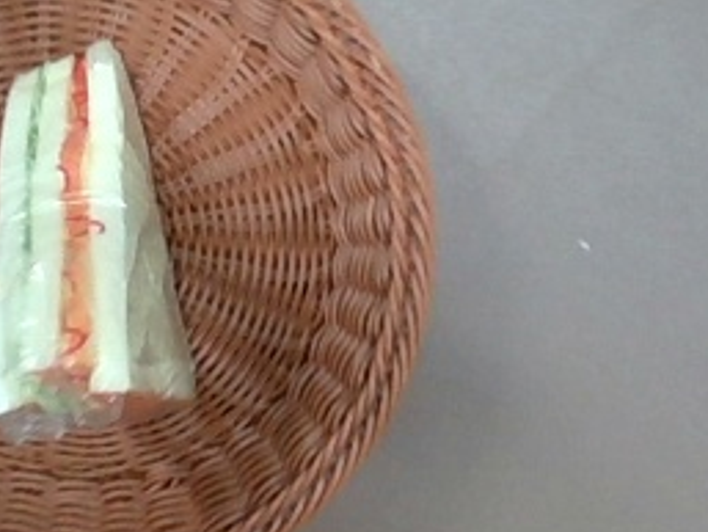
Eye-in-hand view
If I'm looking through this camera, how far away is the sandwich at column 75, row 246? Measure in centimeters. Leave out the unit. 36.0
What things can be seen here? A wrapped sandwich, a brown woven basket, and a grey surface with a small white speck.
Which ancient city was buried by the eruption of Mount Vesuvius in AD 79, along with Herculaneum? The Roman city of Pompeii was buried by that eruption.
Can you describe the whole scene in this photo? A sandwich in clear wrapping lies in a round, brown woven basket on the left side of the photo. The basket is partly cut off by the edges of the photo. To the right is a plain grey surface with a tiny white speck on it.
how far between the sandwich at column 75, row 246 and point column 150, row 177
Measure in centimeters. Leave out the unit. 6.5
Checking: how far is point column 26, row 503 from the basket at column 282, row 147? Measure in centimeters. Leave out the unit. 18.9
